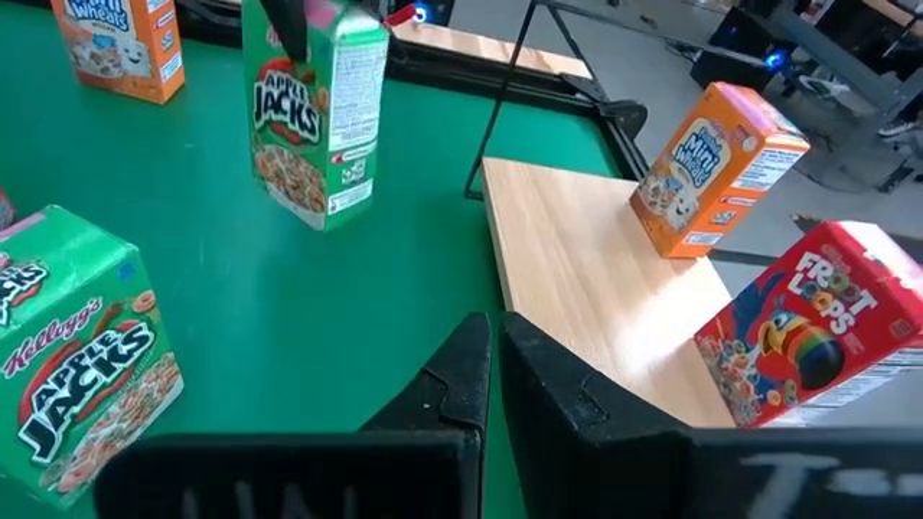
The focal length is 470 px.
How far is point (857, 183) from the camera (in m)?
2.849
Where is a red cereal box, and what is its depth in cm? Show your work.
Location: (815, 336)
Opposite edges: (784, 255), (853, 399)
Size in pixels = √((853 − 784)² + (399 − 255)²) = 160 px
True size ≈ 8.6 cm
Depth = focal length × true size / size in pixels = 470 × 8.6 / 160 = 25.3 cm
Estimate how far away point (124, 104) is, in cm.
40.4
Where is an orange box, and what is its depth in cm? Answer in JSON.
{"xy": [736, 146], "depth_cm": 32.2}
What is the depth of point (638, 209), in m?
0.416
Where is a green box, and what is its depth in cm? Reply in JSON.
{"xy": [91, 382], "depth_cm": 18.9}
